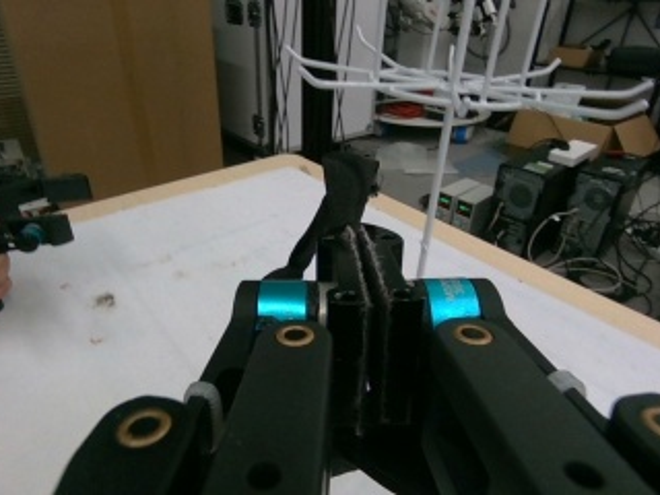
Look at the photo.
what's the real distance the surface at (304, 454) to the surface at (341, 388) 3.4 cm
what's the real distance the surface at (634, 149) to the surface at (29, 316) 269.8 cm
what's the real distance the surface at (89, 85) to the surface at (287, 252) 157.8 cm
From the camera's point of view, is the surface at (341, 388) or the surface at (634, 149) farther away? the surface at (634, 149)
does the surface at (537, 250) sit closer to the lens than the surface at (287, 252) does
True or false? false
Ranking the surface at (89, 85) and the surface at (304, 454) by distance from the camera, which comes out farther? the surface at (89, 85)
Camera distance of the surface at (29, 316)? 38.4 cm
